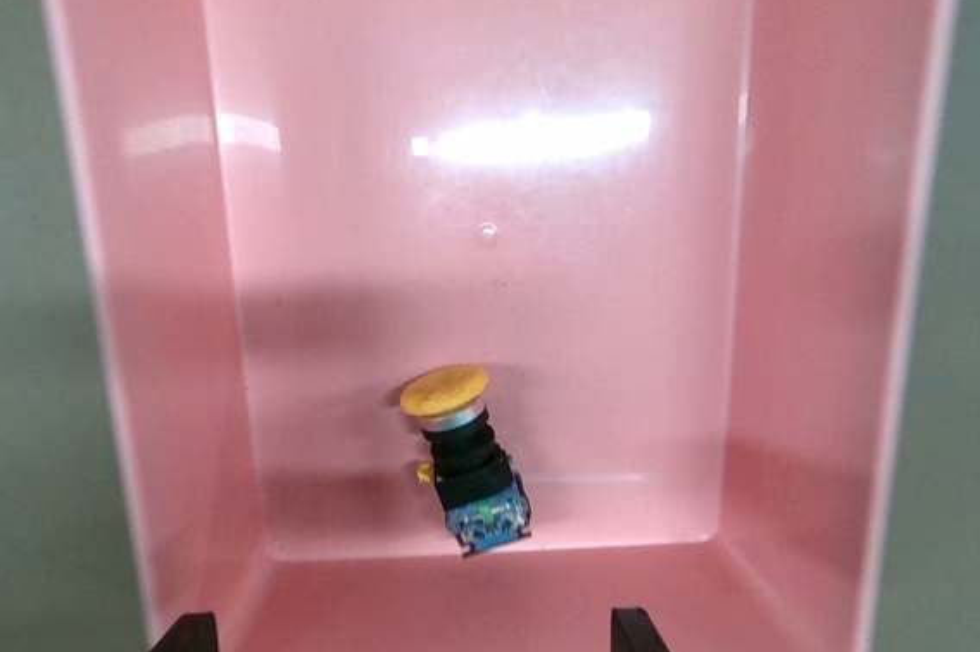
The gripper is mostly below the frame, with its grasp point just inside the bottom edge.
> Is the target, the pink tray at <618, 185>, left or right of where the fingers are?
right
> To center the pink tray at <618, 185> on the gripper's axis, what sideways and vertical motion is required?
right by 7.9 cm and up by 12.7 cm
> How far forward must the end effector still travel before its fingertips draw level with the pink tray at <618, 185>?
13.1 cm
